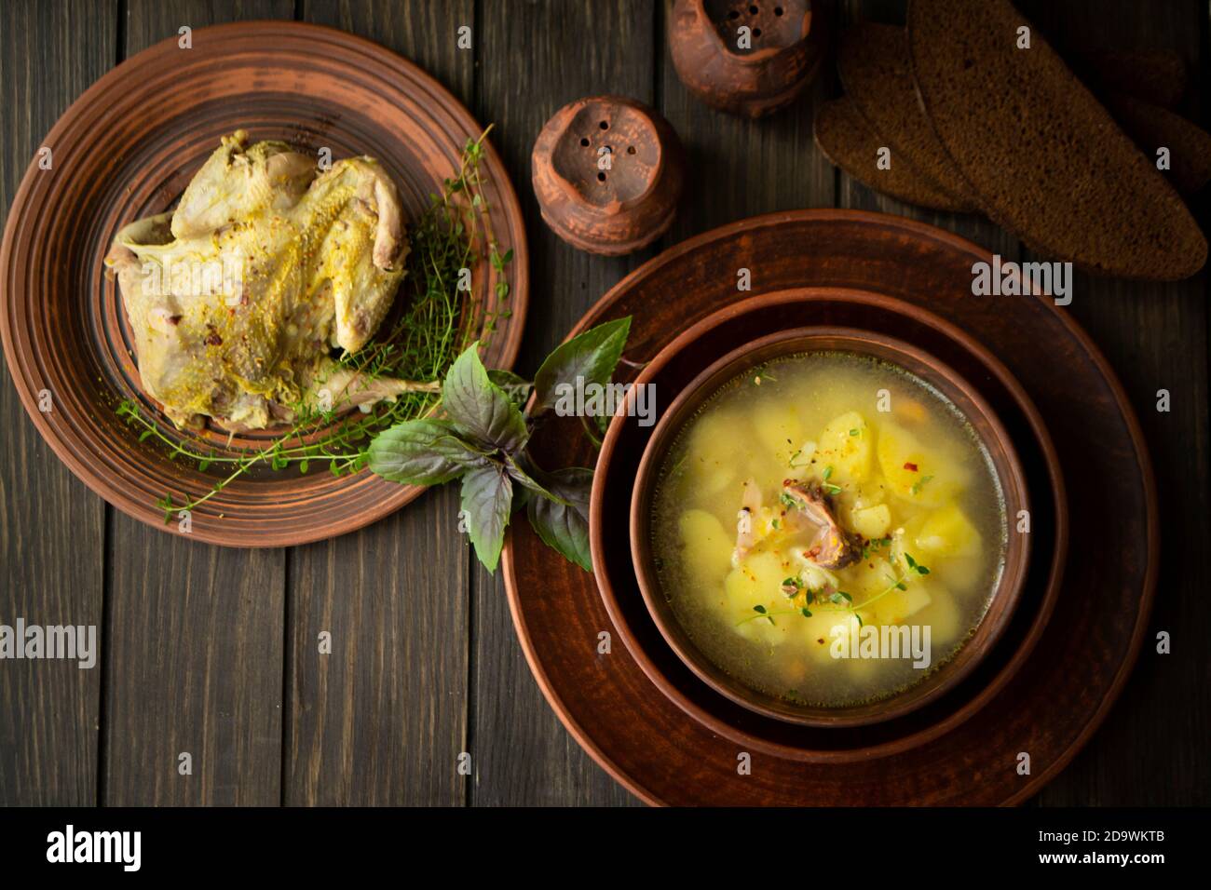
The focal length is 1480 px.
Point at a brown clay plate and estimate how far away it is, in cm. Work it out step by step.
Position in the image: (1066, 640)
Edges: (591, 752), (1100, 355)
Span in pixels = √((1100 - 591)² + (752 - 355)²) = 646 px
True span ≈ 25.9 cm
Distance from the camera = focal length · true span / span in pixels = 1480 · 25.9 / 646 = 59.3 cm
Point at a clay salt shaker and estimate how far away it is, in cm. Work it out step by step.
Position in the image: (608, 174)
Edges: (592, 96), (624, 252)
Span in pixels = √((624 - 592)² + (252 - 96)²) = 159 px
True span ≈ 6.4 cm
Distance from the camera = focal length · true span / span in pixels = 1480 · 6.4 / 159 = 59.6 cm
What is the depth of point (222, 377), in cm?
61.0
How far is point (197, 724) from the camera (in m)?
0.649
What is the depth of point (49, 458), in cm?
65.8
